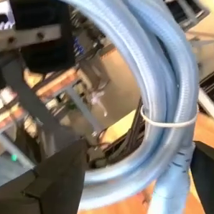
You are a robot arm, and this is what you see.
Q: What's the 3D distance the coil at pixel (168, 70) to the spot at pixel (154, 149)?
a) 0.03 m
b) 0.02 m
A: a
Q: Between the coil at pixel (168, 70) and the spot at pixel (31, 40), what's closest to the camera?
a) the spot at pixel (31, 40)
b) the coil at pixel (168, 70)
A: b
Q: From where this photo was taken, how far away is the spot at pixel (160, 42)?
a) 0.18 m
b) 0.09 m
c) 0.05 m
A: b
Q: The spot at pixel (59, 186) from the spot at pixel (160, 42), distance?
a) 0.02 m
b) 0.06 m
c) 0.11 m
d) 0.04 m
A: b
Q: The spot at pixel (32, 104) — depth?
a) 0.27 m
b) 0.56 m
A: b
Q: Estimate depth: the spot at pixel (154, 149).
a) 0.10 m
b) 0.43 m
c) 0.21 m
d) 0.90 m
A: a
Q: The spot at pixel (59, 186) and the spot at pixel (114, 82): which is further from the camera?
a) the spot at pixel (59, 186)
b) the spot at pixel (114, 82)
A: b
